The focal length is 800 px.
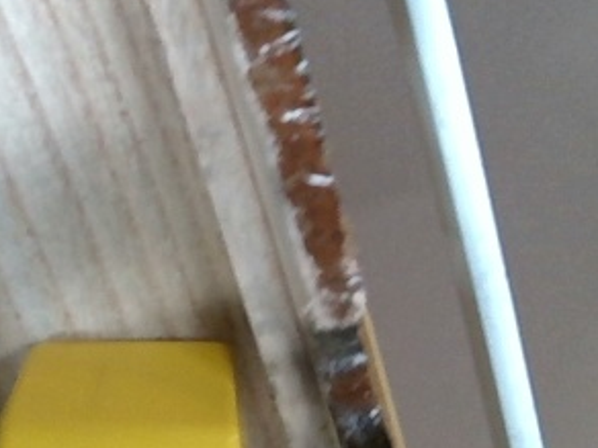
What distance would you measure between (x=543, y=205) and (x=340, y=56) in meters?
0.099

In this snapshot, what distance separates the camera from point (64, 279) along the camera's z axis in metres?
0.184

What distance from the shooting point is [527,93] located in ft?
1.022

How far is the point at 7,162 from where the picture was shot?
17.5 cm

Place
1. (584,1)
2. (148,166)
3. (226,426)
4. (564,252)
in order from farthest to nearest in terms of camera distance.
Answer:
(564,252), (584,1), (148,166), (226,426)

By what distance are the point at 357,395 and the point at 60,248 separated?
0.079 meters

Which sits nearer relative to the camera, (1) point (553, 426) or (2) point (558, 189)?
(2) point (558, 189)

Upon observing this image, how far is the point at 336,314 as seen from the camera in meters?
0.124

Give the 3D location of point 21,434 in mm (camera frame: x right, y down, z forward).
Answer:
(-53, 41, 146)

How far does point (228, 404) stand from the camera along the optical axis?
16.2 cm

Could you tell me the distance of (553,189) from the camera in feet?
1.062

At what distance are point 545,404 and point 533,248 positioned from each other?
70mm

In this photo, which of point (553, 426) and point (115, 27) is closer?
point (115, 27)

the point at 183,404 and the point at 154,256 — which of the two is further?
the point at 154,256

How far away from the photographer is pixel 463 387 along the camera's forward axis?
34.5 centimetres

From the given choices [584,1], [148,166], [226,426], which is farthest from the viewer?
[584,1]

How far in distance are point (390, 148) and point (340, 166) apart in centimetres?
2.0

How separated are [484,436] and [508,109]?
0.456ft

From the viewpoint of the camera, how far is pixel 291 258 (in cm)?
12.4

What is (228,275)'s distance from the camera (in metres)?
0.190

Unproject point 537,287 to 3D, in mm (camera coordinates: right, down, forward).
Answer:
(93, 26, 334)

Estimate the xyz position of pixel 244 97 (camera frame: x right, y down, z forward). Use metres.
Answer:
(-0.008, -0.018, 0.116)
